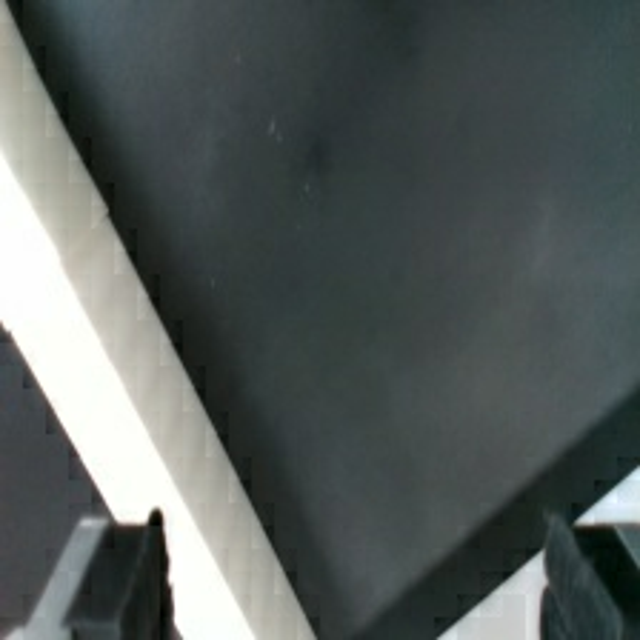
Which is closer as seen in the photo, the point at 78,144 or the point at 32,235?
the point at 32,235

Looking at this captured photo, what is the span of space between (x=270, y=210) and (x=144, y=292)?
4.7cm

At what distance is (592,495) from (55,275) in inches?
7.41

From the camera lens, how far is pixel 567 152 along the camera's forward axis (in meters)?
0.145

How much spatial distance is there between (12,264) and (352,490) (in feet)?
0.387

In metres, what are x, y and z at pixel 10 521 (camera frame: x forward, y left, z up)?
(0.179, 0.125, -0.046)

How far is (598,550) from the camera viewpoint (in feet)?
0.252

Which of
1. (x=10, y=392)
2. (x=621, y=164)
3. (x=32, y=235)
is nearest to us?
(x=32, y=235)

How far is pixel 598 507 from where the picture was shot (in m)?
0.173

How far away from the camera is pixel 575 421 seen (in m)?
0.165

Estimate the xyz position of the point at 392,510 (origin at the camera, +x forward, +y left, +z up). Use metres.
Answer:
(0.175, -0.026, -0.043)

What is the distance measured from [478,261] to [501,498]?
5.6 centimetres

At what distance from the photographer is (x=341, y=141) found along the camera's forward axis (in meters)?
0.146

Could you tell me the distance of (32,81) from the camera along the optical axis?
14.0 centimetres

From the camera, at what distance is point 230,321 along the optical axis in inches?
6.29

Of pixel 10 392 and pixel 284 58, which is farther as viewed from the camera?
pixel 10 392

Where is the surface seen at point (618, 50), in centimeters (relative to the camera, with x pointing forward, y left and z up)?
(13.8, -9.0, 4.6)

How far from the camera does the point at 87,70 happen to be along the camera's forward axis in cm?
14.3

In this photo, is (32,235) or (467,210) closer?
(32,235)

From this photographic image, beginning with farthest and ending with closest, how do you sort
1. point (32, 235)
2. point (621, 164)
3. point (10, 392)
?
point (10, 392)
point (621, 164)
point (32, 235)

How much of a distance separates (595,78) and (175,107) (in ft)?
0.431

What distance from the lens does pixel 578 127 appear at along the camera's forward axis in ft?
0.470

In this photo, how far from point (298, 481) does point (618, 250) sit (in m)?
0.121
